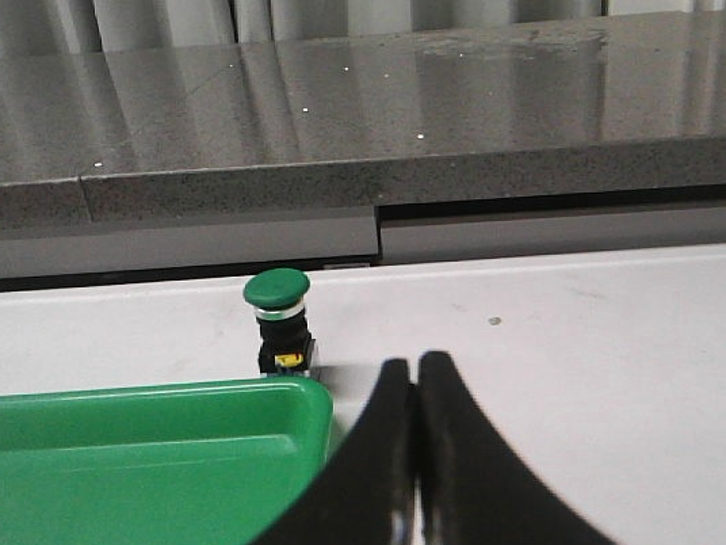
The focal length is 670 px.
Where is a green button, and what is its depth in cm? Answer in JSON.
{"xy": [274, 289], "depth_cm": 38.8}
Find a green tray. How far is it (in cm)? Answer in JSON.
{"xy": [165, 472], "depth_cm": 36.9}
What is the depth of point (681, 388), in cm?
40.2
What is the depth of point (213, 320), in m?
0.508
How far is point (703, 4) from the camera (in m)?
1.085
